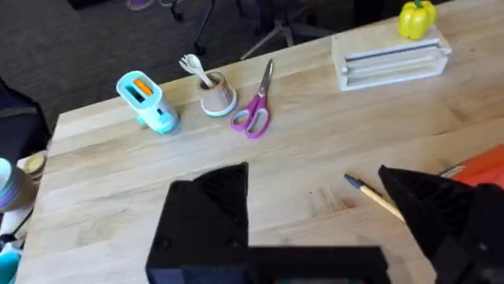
1. How much jaw opening does the small blue toy toaster at pixel [147, 100] require?
A. 1.3 centimetres
B. 6.2 centimetres
C. 0.6 centimetres
D. 2.8 centimetres
B
2. What's the distance to the small blue toy toaster at pixel [147, 100] from the camera position?
A. 54.1 centimetres
B. 99.1 centimetres
A
3. What distance is the pouch at pixel [480, 170] from the camera at?
A. 35.8 centimetres
B. 17.1 centimetres
C. 75.2 centimetres
A
4. How far back from the lens is the fork at pixel [194, 65]?
A. 102.9 centimetres
B. 55.0 centimetres
B
5. What is the real-world size of the small blue toy toaster at pixel [147, 100] at its longest?
A. 1.7 centimetres
B. 3.5 centimetres
C. 7.2 centimetres
D. 14.9 centimetres
D
